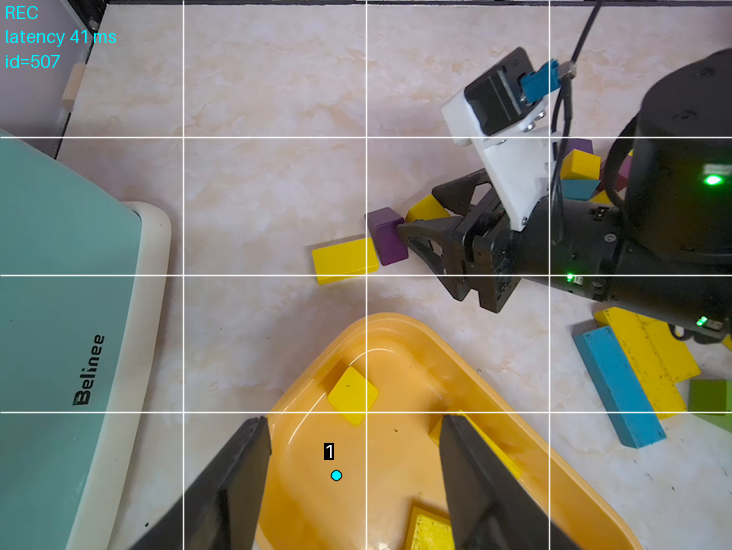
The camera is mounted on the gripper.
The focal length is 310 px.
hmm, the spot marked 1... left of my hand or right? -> Left.
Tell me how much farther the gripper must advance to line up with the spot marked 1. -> The spot marked 1: 84 millimeters.
